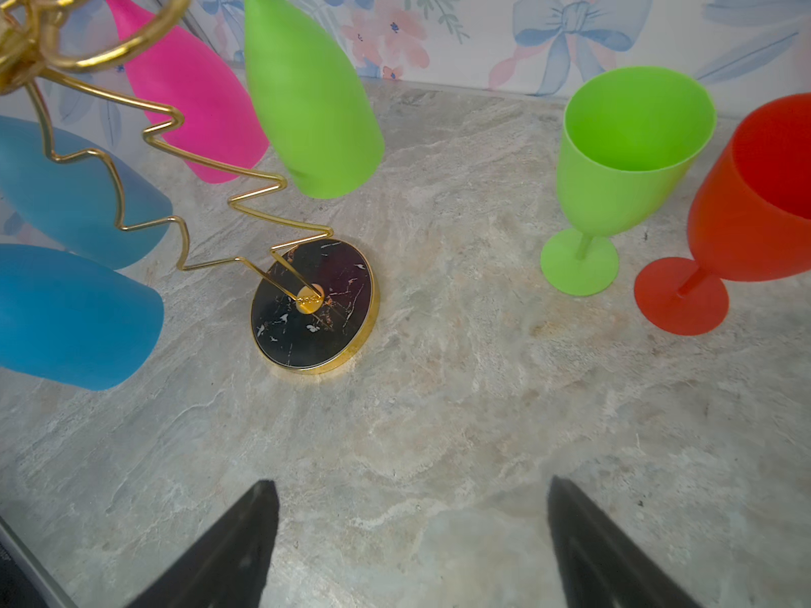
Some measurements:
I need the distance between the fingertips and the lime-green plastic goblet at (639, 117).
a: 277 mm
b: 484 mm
a
